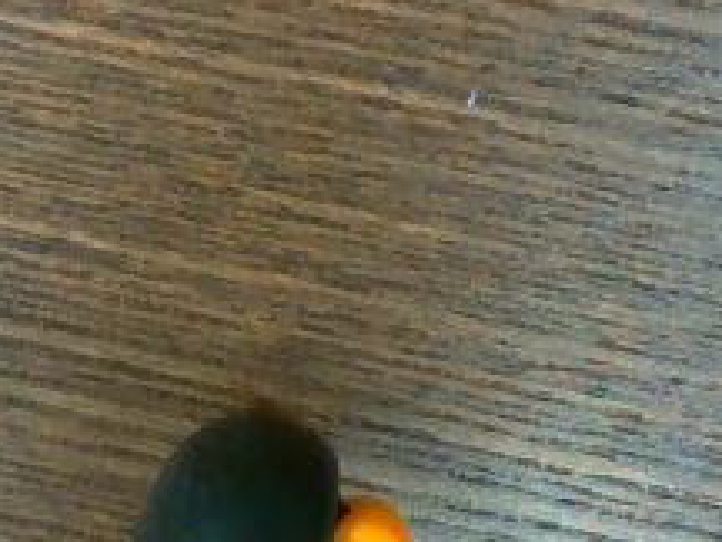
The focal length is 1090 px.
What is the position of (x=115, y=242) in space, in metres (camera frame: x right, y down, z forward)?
(-0.019, -0.002, 0.082)

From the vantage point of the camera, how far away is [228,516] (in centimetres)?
7.0

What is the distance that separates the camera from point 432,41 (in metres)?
0.081

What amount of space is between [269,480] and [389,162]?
0.026 m

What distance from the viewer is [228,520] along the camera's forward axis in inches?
2.74

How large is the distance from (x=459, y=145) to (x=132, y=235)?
2.6 centimetres

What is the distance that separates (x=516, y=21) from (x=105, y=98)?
30mm

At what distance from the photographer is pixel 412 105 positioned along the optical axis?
0.082 metres

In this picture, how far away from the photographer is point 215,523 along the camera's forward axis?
0.229 ft

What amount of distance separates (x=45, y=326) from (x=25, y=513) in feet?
0.056

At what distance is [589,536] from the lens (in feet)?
0.311

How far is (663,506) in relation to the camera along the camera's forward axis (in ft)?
0.311

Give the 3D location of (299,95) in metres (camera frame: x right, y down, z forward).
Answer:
(-0.005, -0.013, 0.081)

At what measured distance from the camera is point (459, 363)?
0.292ft

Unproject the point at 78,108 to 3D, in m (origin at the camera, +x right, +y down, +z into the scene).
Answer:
(-0.021, -0.012, 0.079)

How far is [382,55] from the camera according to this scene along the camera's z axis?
81 mm

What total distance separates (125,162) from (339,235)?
1.7cm
